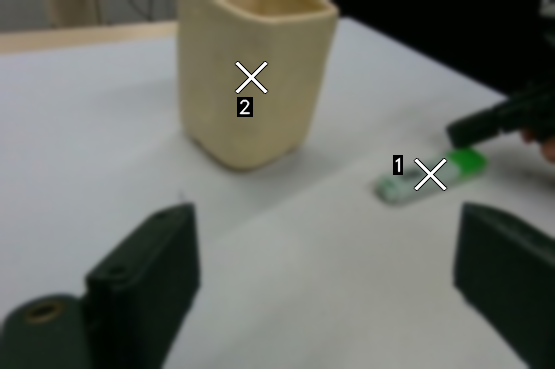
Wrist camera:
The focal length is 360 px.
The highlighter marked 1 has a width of 25 mm.
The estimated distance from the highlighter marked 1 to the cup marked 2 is 166 mm.
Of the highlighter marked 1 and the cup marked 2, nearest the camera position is the cup.
